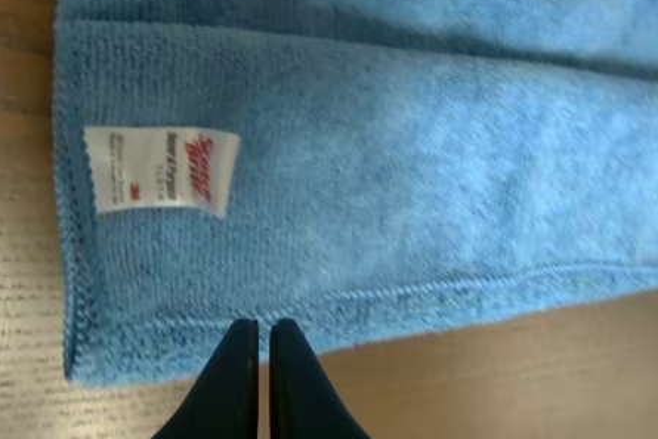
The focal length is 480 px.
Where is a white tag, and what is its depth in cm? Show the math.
Pixel: (160, 166)
Endpoints: (90, 167), (231, 173)
Size in the image = sqrt((231 - 90)^2 + (173 - 167)^2) = 141 px
Physical size ≈ 3.4 cm
Distance from the camera = focal length * physical size / size in the image = 480 * 3.4 / 141 = 11.6 cm
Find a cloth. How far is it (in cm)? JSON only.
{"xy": [472, 101], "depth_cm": 14.3}
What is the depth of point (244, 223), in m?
0.130
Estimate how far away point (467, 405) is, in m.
0.192
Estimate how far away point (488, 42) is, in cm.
15.9
